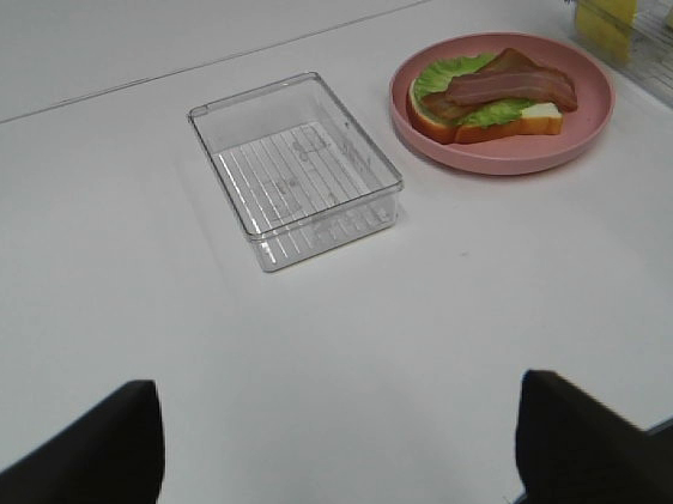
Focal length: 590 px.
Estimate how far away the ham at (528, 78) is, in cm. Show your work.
Actual span: about 10.7 cm
Edge pixels: (460, 75), (571, 81)
Span in the image = sqrt((571 - 460)^2 + (81 - 75)^2) = 111 px
Distance = focal length * actual span / span in the image = 590 * 10.7 / 111 = 56.9 cm
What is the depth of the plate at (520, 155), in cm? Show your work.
Actual span: about 20.4 cm
Edge pixels: (390, 103), (613, 103)
Span in the image = 613 - 390 = 223 px
Distance = focal length * actual span / span in the image = 590 * 20.4 / 223 = 54.0 cm
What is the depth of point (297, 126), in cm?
60.6
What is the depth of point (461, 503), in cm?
34.8
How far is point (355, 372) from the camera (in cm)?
41.0
